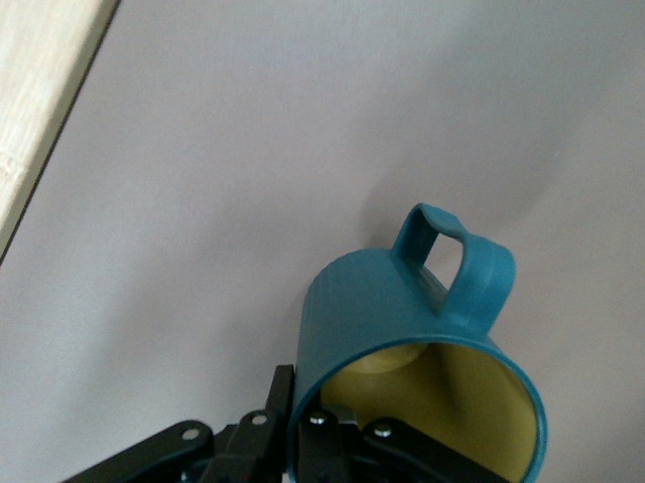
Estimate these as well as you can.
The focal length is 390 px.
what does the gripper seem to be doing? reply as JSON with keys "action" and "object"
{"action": "gripping by the rim", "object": "blue mug"}
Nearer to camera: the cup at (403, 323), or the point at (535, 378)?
the cup at (403, 323)
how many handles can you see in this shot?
There is one handle visible.
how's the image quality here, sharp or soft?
A bit soft and grainy
